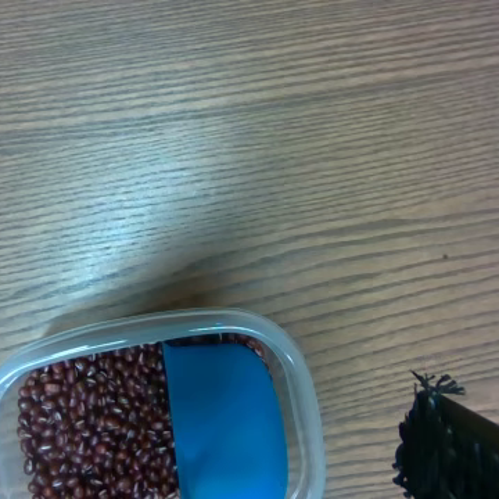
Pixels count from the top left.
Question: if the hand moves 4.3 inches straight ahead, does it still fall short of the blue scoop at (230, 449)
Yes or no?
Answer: no

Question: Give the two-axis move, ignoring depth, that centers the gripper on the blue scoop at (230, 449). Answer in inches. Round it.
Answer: right: 1 / down: 3

